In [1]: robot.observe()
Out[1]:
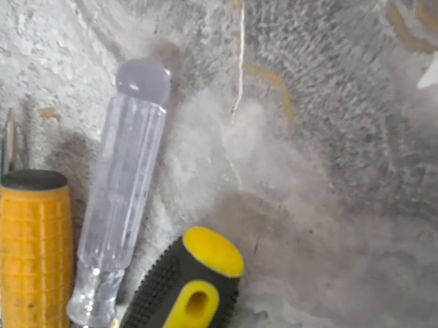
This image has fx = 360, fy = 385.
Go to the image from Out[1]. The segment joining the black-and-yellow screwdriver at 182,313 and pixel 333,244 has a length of 4.5cm.
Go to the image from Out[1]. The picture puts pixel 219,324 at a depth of 8.8cm.
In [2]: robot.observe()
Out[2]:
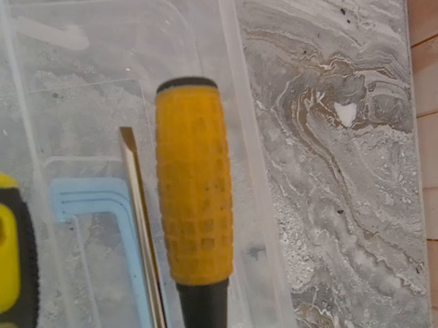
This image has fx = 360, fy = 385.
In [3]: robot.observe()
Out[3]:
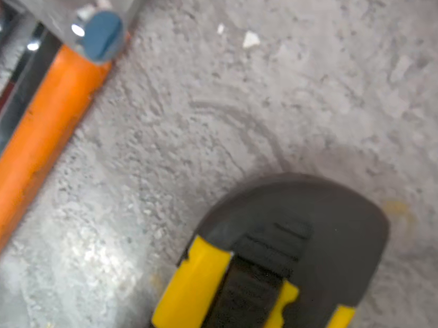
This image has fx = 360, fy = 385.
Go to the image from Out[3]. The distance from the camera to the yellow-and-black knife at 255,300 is 7.5cm.
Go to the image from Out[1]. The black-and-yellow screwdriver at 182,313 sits 8.3cm from the camera.
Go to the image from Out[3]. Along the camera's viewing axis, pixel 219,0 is 8.8cm out.
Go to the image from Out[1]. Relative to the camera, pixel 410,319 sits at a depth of 9.5cm.
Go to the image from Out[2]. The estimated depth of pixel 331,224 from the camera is 27.3cm.
